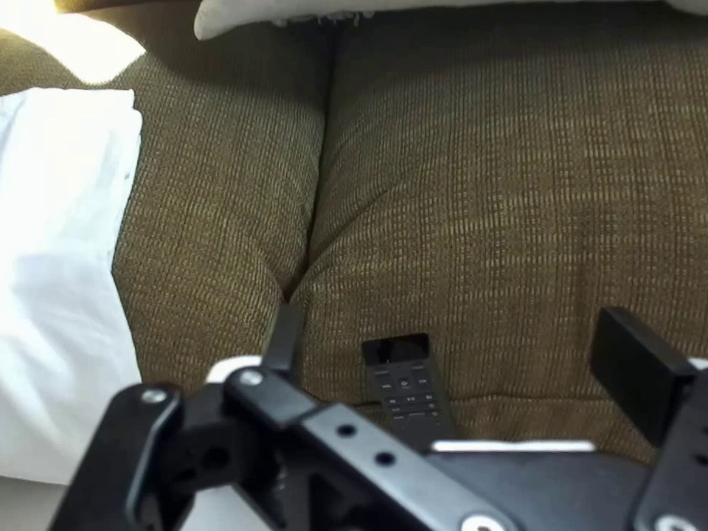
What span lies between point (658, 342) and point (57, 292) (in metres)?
0.386

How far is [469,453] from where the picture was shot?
0.096 meters

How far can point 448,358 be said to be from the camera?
1.271 ft

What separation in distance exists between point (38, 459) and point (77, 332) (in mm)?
130

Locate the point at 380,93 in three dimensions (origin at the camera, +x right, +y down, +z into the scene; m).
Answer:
(0.023, -0.155, 0.488)

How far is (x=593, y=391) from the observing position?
1.272 feet

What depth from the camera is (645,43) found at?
0.431m

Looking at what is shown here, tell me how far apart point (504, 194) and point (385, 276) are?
0.342ft

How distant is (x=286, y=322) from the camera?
5.58 inches

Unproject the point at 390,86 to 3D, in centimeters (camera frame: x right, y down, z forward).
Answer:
(3.2, -16.0, 48.5)

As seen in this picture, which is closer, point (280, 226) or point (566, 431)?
point (566, 431)

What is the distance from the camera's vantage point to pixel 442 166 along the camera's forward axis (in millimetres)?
415

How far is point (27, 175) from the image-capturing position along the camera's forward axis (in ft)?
1.305

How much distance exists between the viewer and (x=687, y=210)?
36.8 centimetres

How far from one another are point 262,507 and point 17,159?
1.293 ft

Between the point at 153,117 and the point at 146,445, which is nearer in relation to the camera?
the point at 146,445

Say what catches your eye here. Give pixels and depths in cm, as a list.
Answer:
- remote (410, 383): 35.8 cm
- cloth (37, 279): 38.8 cm

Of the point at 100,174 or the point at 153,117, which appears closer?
the point at 100,174
